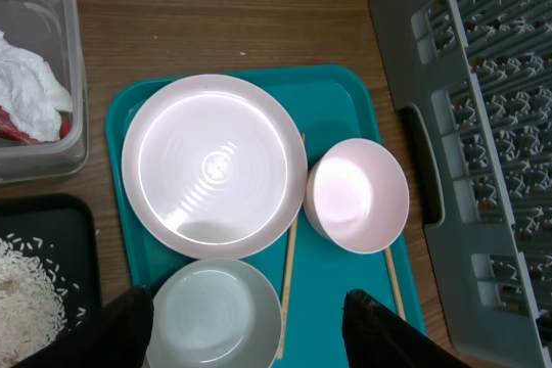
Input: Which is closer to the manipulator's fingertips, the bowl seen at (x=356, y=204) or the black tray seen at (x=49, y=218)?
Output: Given the bowl seen at (x=356, y=204) and the black tray seen at (x=49, y=218), the closer one to the gripper is the black tray.
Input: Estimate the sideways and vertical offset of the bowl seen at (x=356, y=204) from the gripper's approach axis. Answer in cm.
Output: To center the bowl seen at (x=356, y=204) on the tool axis, the gripper moves 12.4 centimetres to the right and 11.9 centimetres down.
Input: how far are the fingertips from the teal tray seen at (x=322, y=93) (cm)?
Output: The teal tray seen at (x=322, y=93) lies roughly 34.8 centimetres from the fingertips.
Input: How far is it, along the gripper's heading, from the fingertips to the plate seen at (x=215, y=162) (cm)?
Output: Along the gripper's pointing direction, the plate seen at (x=215, y=162) lies ahead of the fingertips by 25.0 centimetres.
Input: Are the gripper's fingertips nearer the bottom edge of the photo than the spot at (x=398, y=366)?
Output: No.
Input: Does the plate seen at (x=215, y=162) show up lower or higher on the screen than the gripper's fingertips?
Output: In the picture, the plate seen at (x=215, y=162) appears higher than the gripper's fingertips.
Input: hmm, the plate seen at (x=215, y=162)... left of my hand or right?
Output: The lateral correction needed for the plate seen at (x=215, y=162) is to the left.
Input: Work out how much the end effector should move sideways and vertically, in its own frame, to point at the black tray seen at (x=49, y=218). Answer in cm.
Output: The alignment correction needed for the black tray seen at (x=49, y=218) in the gripper's own frame is 17.8 centimetres to the left and 8.3 centimetres down.
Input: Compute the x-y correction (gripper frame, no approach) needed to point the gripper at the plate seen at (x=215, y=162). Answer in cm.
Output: The sideways and vertical offset from the gripper's axis to the plate seen at (x=215, y=162) is 3.5 centimetres to the left and 5.9 centimetres down.
